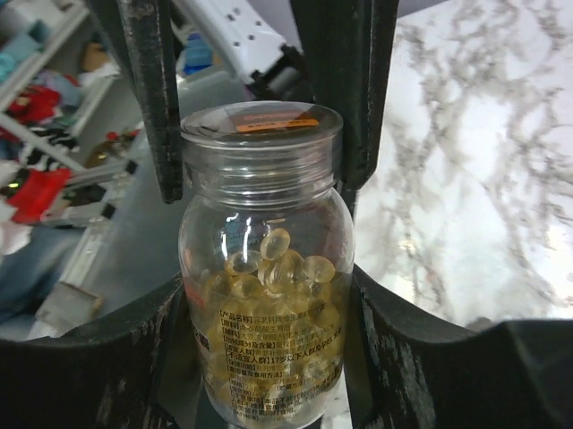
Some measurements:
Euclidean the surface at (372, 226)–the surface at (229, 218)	0.349 m
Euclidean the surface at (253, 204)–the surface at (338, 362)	0.060 m
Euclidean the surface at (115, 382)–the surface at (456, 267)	0.341 m
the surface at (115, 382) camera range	0.062 m
